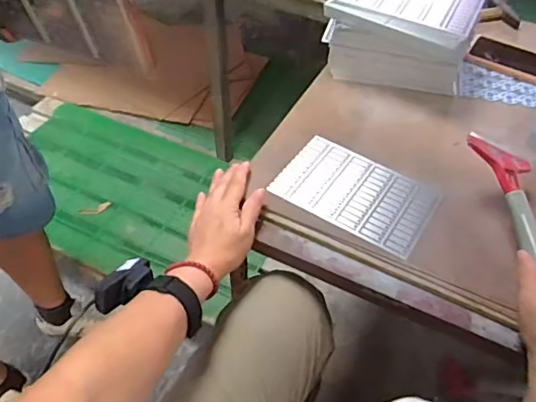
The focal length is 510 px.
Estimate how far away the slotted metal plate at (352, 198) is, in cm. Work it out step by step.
Opposite edges: (290, 160), (424, 227)
Physical size ≈ 18.9 cm
Size in the image = √((424 - 290)² + (227 - 160)²) = 150 px
Distance from the camera = focal length · physical size / size in the image = 510 · 18.9 / 150 = 64.3 cm
